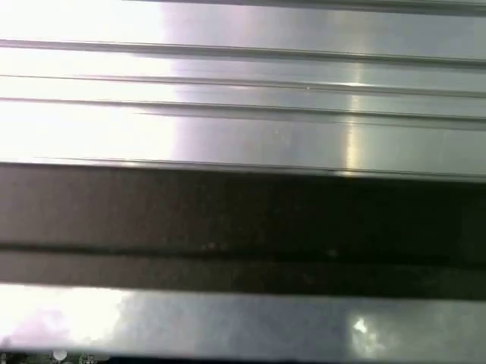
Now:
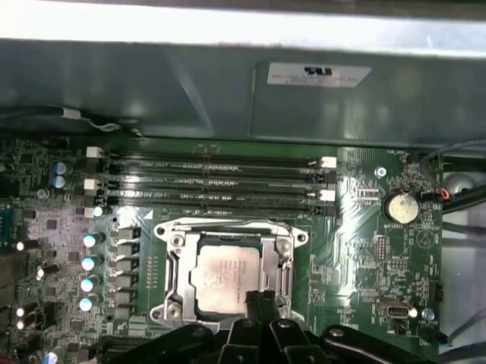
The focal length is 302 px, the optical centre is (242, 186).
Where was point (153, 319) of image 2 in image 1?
out of view
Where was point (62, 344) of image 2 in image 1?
out of view
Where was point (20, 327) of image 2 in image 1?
out of view
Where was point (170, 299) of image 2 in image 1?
out of view
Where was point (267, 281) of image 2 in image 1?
out of view
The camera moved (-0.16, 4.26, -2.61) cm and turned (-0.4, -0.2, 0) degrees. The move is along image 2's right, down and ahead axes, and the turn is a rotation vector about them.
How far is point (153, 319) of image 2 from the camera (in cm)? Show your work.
Match in image 1: out of view, so can't triangulate
Depth by eye ~ 20.0 cm
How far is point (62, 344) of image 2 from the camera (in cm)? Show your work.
Match in image 1: out of view, so can't triangulate
Depth by eye ~ 20.1 cm
